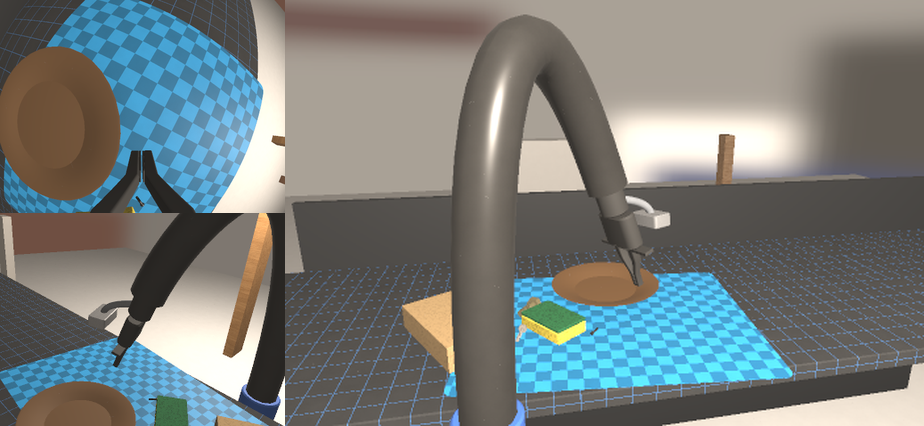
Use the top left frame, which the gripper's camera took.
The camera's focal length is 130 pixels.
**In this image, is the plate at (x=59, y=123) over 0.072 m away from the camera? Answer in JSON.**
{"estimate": true}

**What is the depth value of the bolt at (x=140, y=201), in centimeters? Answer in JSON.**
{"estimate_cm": 16}

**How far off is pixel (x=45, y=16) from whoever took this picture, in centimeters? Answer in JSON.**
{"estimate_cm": 16}

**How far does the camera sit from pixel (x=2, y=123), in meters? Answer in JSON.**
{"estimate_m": 0.13}

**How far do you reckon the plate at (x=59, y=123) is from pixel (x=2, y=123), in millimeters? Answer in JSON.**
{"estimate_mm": 124}

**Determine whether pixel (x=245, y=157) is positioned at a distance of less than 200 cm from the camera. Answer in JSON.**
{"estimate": true}

